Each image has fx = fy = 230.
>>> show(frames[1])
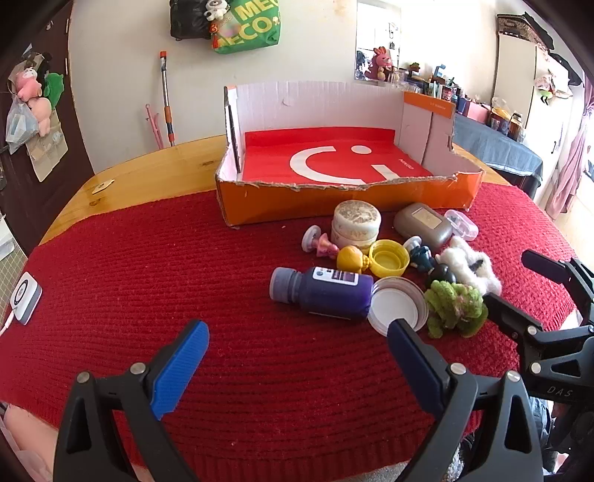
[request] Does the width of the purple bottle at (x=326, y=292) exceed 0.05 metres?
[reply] No
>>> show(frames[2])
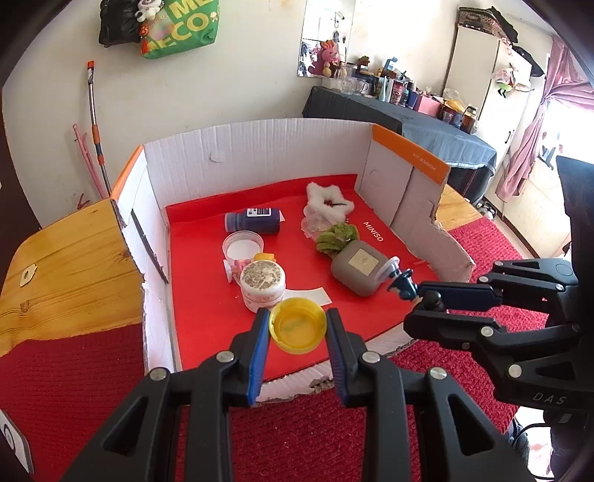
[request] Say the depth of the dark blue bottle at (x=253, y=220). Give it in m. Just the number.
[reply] 0.228
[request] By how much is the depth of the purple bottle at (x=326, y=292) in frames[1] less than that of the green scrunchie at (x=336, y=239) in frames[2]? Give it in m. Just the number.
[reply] 0.099
